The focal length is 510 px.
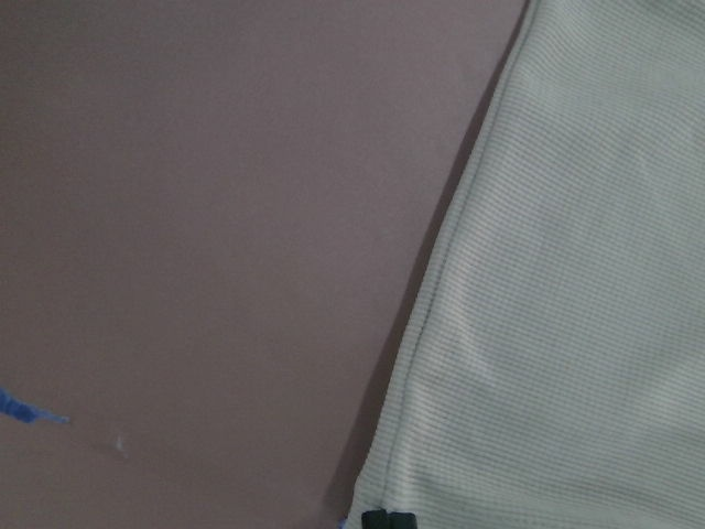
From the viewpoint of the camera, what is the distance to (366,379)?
0.17m

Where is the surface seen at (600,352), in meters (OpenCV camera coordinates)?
(0.090, 0.031, 0.185)

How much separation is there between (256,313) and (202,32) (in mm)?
94

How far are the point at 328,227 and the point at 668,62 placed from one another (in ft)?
0.48

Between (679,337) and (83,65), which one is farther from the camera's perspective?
(679,337)

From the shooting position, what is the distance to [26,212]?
0.512ft

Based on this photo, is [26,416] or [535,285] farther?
[535,285]

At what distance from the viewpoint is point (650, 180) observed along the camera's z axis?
19.2 centimetres

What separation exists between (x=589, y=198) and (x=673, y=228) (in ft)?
0.11

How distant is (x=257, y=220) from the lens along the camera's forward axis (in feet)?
0.55

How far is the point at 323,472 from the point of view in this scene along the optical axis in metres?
0.17

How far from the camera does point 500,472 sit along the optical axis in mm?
175

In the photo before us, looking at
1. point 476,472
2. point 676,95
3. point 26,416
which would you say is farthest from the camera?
point 676,95

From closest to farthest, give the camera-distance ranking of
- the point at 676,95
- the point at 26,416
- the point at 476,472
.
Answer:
1. the point at 26,416
2. the point at 476,472
3. the point at 676,95

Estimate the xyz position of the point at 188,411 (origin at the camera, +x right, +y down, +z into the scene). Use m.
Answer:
(-0.052, 0.045, 0.161)

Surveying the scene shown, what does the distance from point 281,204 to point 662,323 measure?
14.6 centimetres

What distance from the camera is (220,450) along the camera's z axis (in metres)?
0.16

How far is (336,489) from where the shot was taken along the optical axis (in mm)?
167

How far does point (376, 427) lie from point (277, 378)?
0.04 meters

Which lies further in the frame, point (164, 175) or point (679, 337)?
point (679, 337)

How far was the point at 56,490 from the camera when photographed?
0.503 feet

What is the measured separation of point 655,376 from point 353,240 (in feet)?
0.40

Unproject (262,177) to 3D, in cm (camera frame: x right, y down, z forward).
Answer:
(-3.0, -2.9, 16.9)
